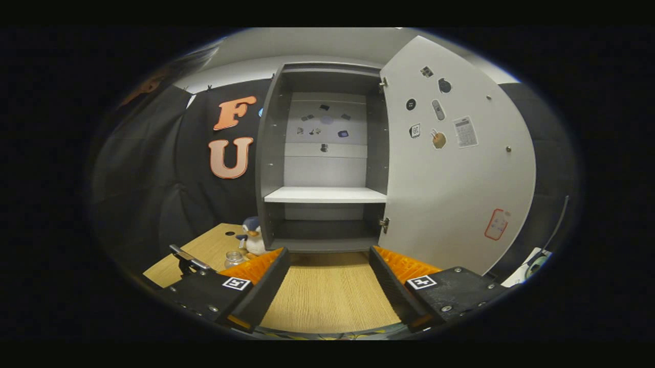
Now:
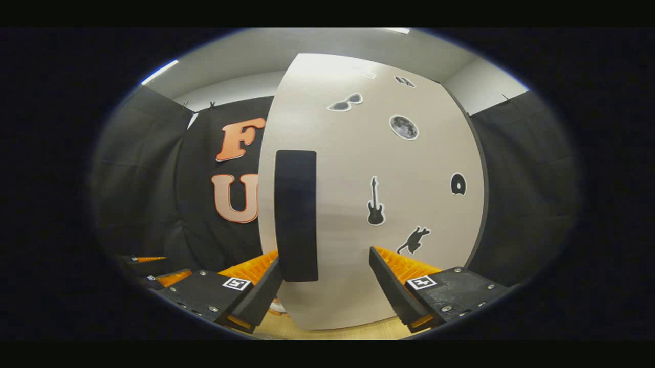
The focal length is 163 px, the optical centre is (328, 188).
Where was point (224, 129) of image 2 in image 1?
[220, 105]
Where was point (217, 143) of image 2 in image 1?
[214, 116]
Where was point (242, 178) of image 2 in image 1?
[235, 141]
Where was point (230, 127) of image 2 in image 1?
[226, 104]
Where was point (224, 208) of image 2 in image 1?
[218, 167]
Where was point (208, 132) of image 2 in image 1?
[206, 109]
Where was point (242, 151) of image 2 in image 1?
[236, 121]
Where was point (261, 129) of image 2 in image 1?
[252, 104]
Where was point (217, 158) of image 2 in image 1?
[214, 128]
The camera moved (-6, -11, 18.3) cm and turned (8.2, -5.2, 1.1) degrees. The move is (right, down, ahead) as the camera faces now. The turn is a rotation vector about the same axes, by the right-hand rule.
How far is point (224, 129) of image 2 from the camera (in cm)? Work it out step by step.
Same point in image 1: (220, 105)
Lens distortion: too large to triangulate
Estimated depth ≈ 75.0 cm
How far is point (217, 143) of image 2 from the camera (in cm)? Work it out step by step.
Same point in image 1: (214, 116)
Lens distortion: too large to triangulate
Estimated depth ≈ 73.1 cm
